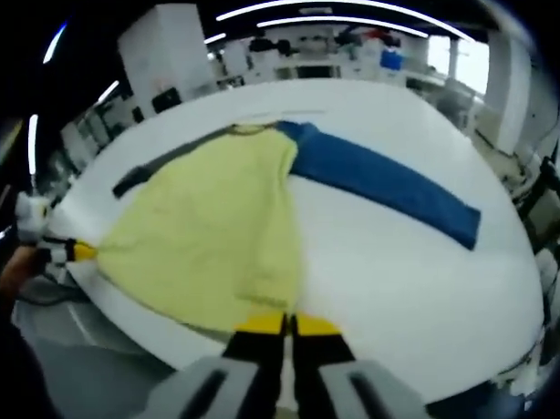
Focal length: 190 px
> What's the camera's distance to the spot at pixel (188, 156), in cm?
38.6
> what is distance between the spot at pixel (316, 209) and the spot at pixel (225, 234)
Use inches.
4.4
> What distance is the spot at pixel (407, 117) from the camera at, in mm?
414
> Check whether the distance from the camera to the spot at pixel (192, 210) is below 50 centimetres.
yes
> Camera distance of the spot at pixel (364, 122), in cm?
39.5
